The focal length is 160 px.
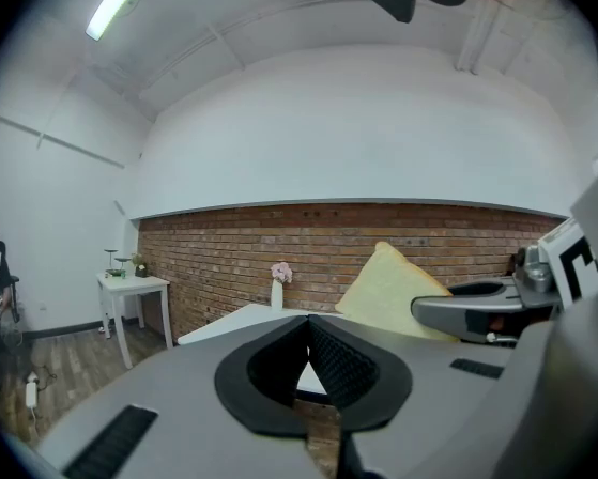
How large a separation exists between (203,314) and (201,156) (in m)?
1.357

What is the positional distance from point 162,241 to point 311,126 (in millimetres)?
1831

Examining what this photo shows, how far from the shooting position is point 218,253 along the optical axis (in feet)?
3.998

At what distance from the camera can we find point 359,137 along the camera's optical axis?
83.2 centimetres

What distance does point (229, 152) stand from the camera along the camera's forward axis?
1096 millimetres

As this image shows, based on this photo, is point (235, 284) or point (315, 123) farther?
point (235, 284)

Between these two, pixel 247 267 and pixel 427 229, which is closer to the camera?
pixel 427 229

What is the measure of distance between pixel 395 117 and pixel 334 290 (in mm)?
1170

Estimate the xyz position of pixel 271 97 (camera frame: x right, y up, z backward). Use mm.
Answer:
(-236, 1133, -1043)

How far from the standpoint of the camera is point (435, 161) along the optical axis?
701 millimetres

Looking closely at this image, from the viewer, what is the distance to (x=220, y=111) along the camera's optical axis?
119.4 centimetres

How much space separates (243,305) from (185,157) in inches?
55.97

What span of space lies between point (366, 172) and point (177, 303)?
1.945m

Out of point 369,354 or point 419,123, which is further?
point 419,123

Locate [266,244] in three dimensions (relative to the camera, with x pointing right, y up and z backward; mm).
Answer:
(-222, -33, -1102)

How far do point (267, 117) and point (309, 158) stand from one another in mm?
532

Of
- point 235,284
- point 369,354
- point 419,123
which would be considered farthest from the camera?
point 235,284

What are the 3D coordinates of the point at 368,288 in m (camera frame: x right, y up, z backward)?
(0.082, -0.058, -0.176)

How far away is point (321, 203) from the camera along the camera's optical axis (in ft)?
3.343

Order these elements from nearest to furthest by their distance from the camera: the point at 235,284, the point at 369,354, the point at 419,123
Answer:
the point at 369,354 → the point at 419,123 → the point at 235,284

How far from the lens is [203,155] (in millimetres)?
1182

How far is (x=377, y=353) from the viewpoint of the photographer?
5.8 cm

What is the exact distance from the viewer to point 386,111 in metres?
0.789
